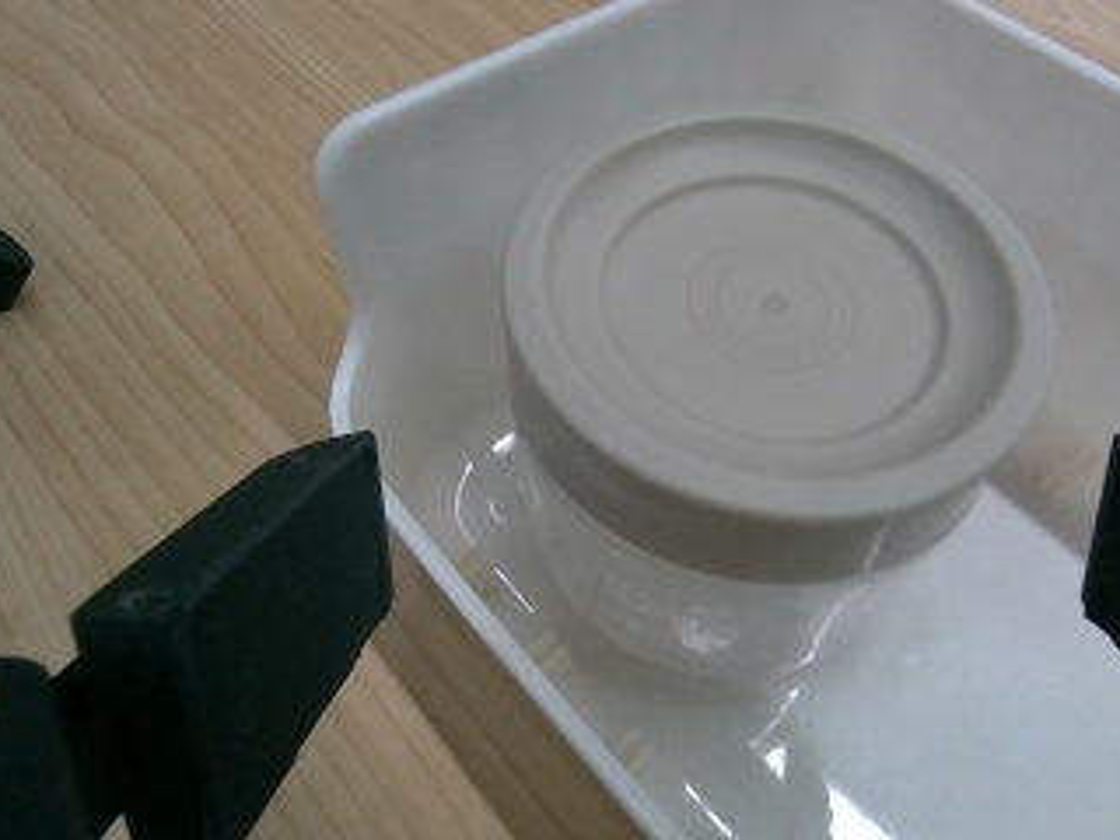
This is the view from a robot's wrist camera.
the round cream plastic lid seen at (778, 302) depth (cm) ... 11.4
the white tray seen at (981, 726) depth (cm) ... 16.2
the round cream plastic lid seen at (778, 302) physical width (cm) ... 7.5
